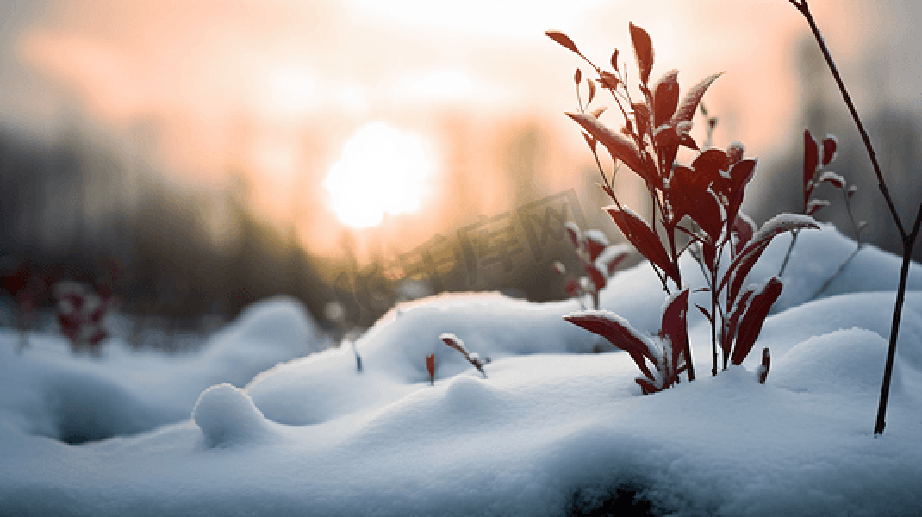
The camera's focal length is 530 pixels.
Tell me the width of the snow mound at pixel 228,416 in the real world. I need it in m. 0.047
Estimate how far from the lens the small shrub at pixel 591,262 is. I need it in m. 0.477
What's the physical length of the red leaf at pixel 617,335? I need it in m. 0.047
Would you mind estimating how wide the small shrub at pixel 591,262 is? I need it in m. 0.058
